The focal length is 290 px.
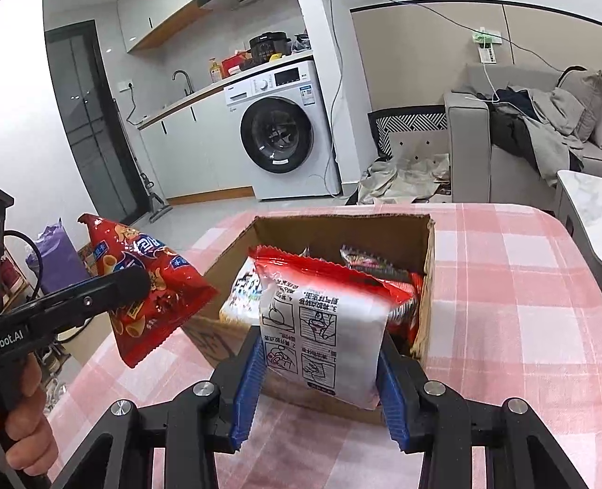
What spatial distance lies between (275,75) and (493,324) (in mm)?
2022

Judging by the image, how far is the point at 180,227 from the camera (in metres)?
2.52

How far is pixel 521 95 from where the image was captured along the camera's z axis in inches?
49.48

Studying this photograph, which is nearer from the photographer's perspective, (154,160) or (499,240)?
(499,240)

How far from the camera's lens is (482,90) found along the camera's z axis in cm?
158.5

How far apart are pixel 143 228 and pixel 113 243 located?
310.0 centimetres

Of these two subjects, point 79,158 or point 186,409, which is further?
point 79,158

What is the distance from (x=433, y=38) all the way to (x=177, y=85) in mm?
2761

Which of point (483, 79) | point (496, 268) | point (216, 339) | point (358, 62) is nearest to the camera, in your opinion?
point (216, 339)

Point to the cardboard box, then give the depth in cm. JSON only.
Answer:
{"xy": [429, 268], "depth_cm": 20.0}

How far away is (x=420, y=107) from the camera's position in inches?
83.32

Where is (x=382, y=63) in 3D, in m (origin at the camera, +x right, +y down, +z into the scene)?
(0.685, -1.615, 2.105)

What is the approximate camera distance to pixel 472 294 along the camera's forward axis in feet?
0.99

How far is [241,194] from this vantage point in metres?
2.69

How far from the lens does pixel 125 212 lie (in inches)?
103.98

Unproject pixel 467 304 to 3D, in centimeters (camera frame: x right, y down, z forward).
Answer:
(19.4, 6.8, 29.0)

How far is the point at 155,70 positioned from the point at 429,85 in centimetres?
295.4

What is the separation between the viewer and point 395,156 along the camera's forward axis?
2471mm
